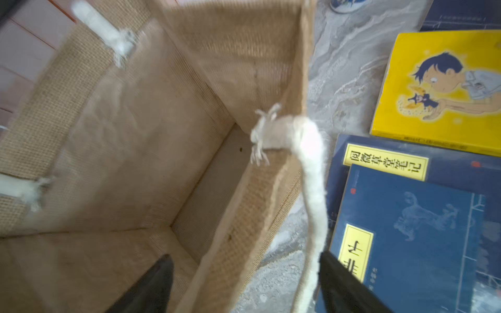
To keep the bright yellow cartoon book located at <439, 104> in view, which half of the photo should you cover, the left or right?
left

In the camera's view, which direction should the gripper travel to get farther from the navy book located at <407, 232>, left or right?
left

Would you be wrong to say the bright yellow cartoon book located at <439, 104> is in neither the centre nor the right of the picture?
yes

If the gripper moved right, as seen from its wrist camera, would that carry it toward the navy book located at <407, 232>?
yes

